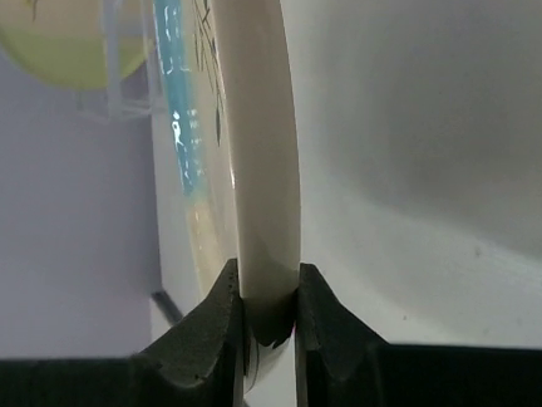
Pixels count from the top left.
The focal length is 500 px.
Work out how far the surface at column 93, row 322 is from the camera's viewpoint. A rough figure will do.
34 in.

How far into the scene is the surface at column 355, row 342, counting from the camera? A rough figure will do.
3 in.

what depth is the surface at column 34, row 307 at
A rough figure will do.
32 in.

